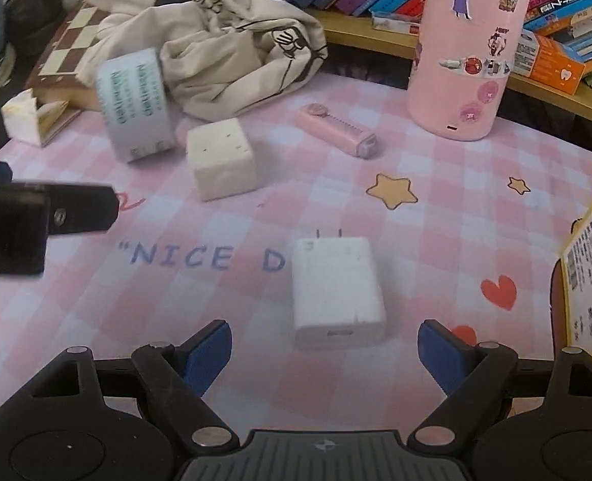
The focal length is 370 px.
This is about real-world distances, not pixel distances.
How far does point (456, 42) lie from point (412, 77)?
63mm

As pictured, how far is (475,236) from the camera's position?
0.232 meters

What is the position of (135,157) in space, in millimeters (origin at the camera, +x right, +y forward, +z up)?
(-122, 264, 62)

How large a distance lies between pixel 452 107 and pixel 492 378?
26.2 cm

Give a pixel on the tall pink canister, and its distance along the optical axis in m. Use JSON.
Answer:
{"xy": [470, 39], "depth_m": 0.231}

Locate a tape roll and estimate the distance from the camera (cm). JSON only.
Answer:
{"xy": [134, 104], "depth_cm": 22.8}

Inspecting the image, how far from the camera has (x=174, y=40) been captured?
290mm

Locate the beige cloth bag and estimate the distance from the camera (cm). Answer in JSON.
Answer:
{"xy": [193, 30], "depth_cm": 29.5}

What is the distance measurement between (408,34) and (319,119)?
0.182 m

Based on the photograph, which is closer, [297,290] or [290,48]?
[297,290]

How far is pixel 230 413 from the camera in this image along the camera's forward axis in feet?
0.542

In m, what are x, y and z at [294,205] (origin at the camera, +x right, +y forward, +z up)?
(-0.001, 0.249, 0.023)

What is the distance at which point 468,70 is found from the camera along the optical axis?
24.9cm

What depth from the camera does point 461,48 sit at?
0.786 ft

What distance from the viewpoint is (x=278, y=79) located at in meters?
0.320

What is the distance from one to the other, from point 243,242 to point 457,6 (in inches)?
8.87

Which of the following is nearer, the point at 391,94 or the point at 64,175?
the point at 64,175

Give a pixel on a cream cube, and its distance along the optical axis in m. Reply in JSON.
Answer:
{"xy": [222, 158], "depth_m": 0.238}

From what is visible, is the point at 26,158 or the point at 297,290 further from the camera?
the point at 26,158

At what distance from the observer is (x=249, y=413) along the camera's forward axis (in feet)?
0.542

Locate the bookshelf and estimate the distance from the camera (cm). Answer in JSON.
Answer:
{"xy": [538, 96], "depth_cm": 31.5}

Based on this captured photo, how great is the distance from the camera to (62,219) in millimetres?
115

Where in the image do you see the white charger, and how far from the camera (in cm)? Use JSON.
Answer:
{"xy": [337, 291], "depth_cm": 17.6}
